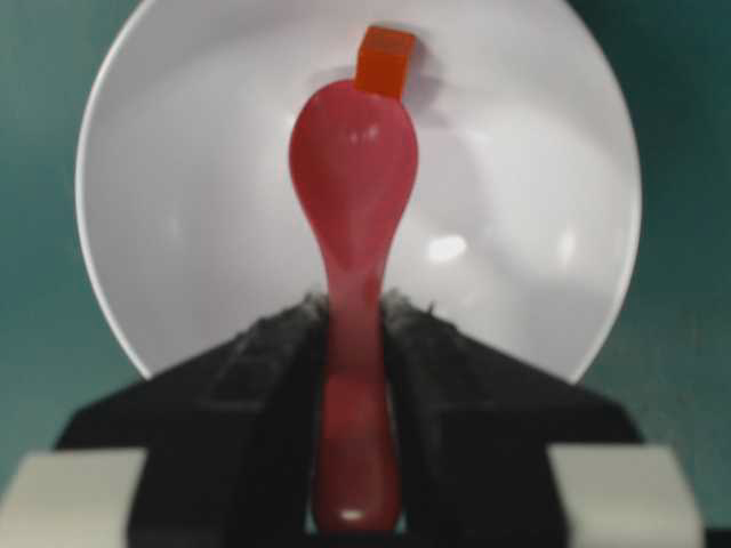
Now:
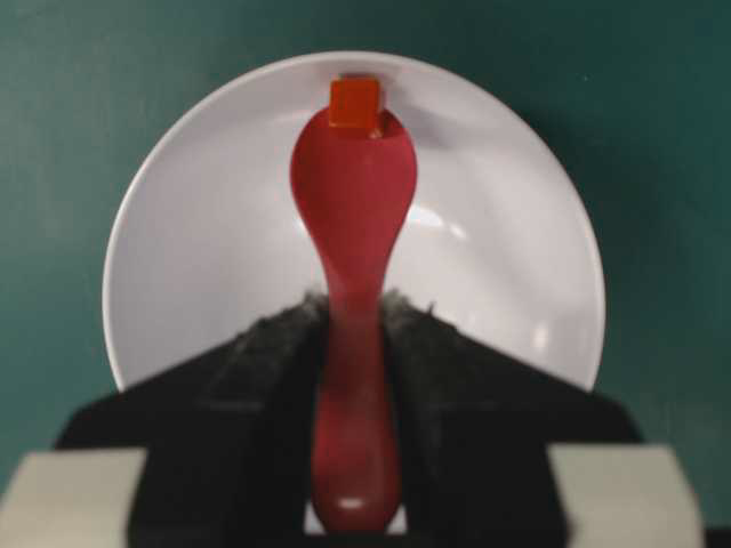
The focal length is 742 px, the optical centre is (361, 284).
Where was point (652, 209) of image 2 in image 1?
[695, 103]
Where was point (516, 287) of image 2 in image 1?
[538, 191]
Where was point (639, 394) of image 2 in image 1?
[663, 307]
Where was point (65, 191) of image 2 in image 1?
[34, 74]
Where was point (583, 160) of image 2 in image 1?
[620, 44]
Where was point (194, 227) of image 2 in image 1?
[177, 120]
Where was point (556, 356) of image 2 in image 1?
[580, 272]
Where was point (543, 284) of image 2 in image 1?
[569, 190]
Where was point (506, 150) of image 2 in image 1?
[536, 33]
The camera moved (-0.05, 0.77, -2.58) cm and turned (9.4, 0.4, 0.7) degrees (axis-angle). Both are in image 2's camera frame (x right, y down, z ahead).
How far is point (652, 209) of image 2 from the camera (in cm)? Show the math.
In image 1: (695, 103)
Lens distortion: small
With the camera's turn undone = (695, 103) rotated by (-9.4, -0.4, -0.7) degrees = (679, 225)
Shift in x = 679 − 652 = 27 px
Pixels from centre = 679 − 361 = 318 px
Depth = (focal length × move right − pixels from centre × move ahead) ÷ shift = (742 × (-0.05) − 318 × (-2.58)) ÷ 27 = (-37.1 − (-820.44)) ÷ 27 = 783.34 ÷ 27 = 29.0 cm
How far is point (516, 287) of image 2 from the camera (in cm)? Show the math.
In image 1: (538, 191)
Lens distortion: small
With the camera's turn undone = (538, 191) rotated by (-9.4, -0.4, -0.7) degrees = (531, 311)
Shift in y = 311 − 287 = 24 px
Pixels from centre = 311 − 284 = 27 px
Depth = (focal length × move down − pixels from centre × move ahead) ÷ shift = (742 × 0.77 − 27 × (-2.58)) ÷ 24 = (571.34 − (-69.66)) ÷ 24 = 641 ÷ 24 = 26.7 cm
